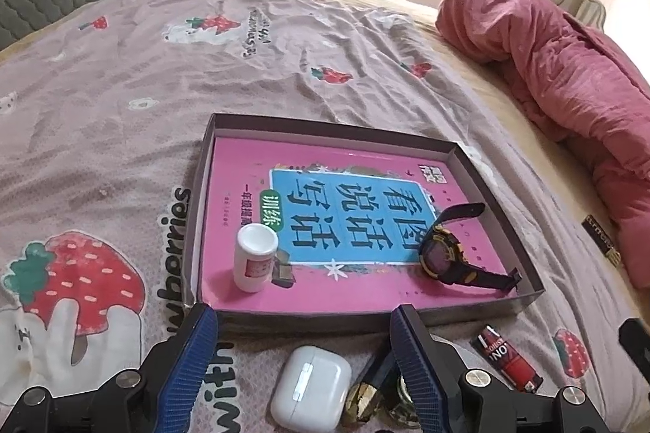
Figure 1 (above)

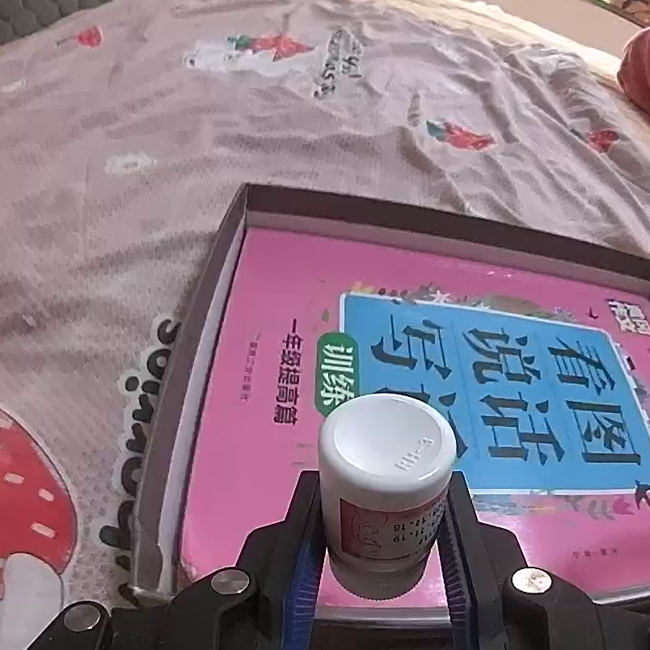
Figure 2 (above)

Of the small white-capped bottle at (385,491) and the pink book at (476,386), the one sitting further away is the pink book.
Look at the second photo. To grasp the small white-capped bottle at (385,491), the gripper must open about 2.4 cm.
